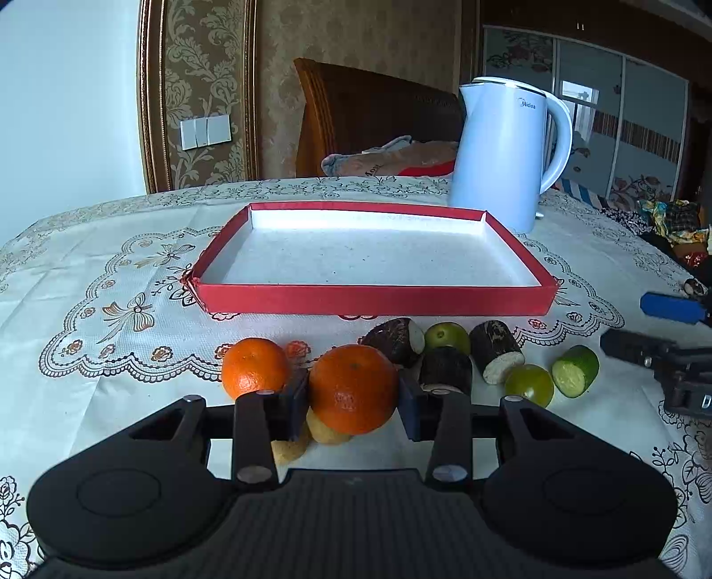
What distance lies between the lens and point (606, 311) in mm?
295

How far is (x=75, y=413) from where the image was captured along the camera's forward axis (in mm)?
162

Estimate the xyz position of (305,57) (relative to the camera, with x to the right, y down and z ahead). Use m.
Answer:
(-0.189, -0.977, 1.099)

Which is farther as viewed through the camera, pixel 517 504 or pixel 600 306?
pixel 600 306

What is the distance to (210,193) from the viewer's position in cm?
58.2

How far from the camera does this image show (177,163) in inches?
32.79

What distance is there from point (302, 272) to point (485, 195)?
1.005 ft

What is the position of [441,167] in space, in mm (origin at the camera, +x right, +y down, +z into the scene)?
(401, -579, 1382)

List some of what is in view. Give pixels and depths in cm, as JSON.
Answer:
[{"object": "orange", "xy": [354, 390], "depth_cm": 12.9}]

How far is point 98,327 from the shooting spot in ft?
0.794

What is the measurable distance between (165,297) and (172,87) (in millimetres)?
797

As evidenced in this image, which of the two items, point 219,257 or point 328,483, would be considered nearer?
point 328,483

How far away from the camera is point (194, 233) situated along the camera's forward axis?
415mm

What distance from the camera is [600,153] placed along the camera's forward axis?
8.254ft

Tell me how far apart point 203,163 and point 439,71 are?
2096mm

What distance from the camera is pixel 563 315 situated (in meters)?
0.286

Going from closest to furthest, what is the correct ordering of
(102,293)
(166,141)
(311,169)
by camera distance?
(102,293) → (166,141) → (311,169)

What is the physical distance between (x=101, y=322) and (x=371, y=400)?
0.270 metres
